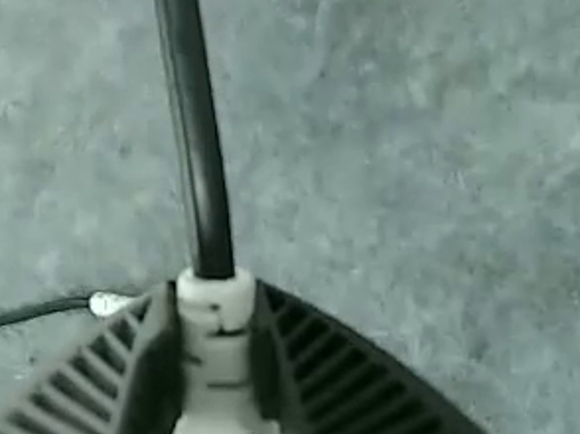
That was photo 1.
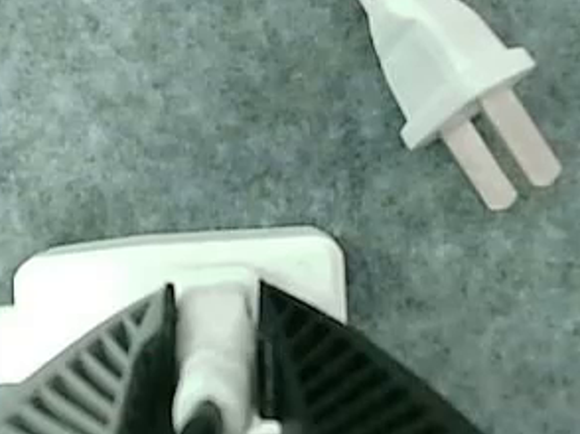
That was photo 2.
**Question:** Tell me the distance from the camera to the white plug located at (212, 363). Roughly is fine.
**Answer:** 12 centimeters

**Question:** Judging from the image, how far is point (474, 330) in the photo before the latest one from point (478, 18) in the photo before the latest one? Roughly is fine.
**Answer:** 10 centimeters

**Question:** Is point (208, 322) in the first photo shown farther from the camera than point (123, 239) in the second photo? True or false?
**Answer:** false

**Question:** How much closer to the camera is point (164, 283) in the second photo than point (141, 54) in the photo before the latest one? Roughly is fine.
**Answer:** 19 centimeters

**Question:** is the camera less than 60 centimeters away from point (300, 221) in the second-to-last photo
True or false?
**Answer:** true

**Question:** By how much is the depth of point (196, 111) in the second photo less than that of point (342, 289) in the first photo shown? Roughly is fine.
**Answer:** 15 centimeters

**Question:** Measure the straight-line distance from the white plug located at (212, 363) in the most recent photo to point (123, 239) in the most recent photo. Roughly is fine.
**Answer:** 4 centimeters

